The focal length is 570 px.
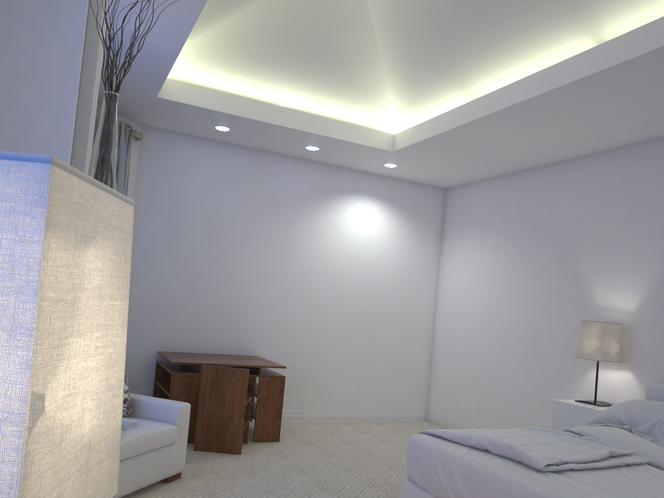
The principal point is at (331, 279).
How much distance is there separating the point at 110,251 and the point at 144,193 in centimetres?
460

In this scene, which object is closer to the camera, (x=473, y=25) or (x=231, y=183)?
(x=473, y=25)

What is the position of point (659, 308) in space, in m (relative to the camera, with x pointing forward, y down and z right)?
(3.89, 0.20, 2.22)

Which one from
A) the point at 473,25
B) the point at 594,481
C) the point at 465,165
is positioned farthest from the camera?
the point at 465,165

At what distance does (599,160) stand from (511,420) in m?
2.28

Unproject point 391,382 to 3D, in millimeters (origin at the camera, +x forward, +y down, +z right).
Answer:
(5937, 1059, 620)

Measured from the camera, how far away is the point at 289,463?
4.01 m

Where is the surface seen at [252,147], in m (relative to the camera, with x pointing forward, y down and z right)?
(5.26, -1.21, -0.73)

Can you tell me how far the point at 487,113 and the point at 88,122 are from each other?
10.5 ft

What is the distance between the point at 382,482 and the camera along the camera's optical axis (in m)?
3.77

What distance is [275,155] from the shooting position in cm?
540

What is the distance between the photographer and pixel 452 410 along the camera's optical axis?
18.8 feet

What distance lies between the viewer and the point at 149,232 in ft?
16.1

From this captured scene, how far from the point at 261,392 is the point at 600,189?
3069 mm

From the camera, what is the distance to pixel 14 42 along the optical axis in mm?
918

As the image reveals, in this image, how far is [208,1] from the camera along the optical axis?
11.4 ft

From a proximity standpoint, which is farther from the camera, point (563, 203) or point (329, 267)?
point (329, 267)

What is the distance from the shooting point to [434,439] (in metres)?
2.82

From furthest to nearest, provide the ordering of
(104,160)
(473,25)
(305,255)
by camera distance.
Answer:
1. (305,255)
2. (473,25)
3. (104,160)

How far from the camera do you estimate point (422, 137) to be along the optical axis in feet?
15.0

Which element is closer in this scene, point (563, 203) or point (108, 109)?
point (108, 109)

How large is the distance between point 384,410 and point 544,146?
300 cm

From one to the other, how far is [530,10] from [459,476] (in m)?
2.61
